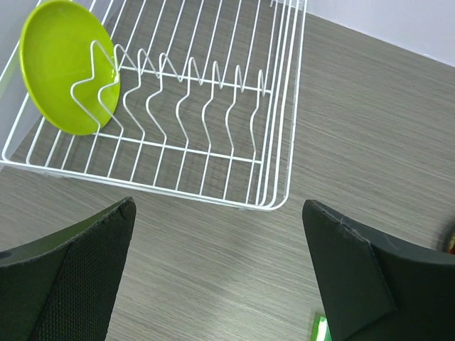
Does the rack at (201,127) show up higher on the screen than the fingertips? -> yes
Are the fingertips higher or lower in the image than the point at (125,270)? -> higher
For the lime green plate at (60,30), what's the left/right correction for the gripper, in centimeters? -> left 18
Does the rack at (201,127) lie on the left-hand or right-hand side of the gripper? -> left
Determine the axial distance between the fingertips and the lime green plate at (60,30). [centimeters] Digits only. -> 24
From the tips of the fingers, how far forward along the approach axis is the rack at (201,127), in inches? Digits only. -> 9
